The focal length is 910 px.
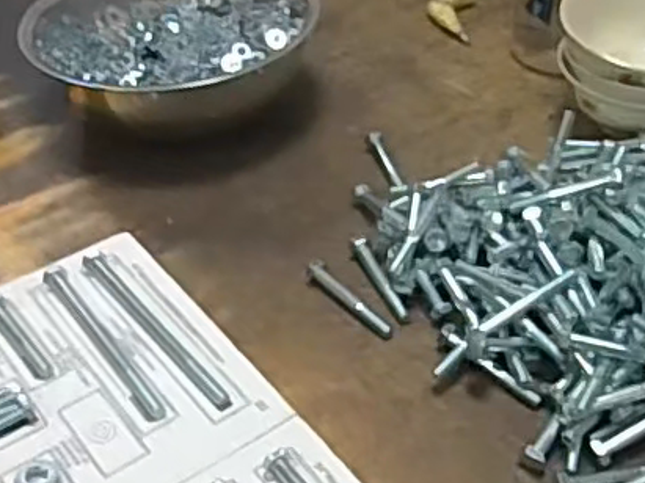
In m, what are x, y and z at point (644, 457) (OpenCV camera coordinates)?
(0.192, 0.129, 0.529)

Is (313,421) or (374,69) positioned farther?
(374,69)

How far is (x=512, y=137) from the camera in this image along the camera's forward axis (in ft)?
2.65

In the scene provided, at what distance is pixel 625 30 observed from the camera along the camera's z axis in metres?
0.79

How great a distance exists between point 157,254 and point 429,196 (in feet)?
0.68

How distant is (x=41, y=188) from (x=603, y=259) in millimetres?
456

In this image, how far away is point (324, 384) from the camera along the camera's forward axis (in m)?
0.59

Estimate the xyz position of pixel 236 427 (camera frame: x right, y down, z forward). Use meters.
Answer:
(-0.053, 0.115, 0.563)

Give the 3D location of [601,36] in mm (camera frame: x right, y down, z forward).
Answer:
(244, -178, 795)

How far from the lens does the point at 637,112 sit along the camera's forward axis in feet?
2.41

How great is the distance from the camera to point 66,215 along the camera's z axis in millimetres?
741

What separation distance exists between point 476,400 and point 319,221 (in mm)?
207

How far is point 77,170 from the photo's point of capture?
78.7 centimetres

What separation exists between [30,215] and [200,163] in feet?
0.47

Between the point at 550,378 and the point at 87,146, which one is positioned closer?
the point at 550,378

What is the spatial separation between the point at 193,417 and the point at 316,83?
1.323 ft

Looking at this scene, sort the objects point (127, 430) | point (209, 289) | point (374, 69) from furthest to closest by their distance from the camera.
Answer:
point (374, 69) > point (209, 289) > point (127, 430)

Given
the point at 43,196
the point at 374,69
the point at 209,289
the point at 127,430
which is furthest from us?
the point at 374,69

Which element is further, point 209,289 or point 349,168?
point 349,168

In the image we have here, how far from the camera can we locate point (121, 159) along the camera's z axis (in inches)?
31.31

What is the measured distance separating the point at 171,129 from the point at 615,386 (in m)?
0.43

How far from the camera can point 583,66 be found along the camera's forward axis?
0.76m

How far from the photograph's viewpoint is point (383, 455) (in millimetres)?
553
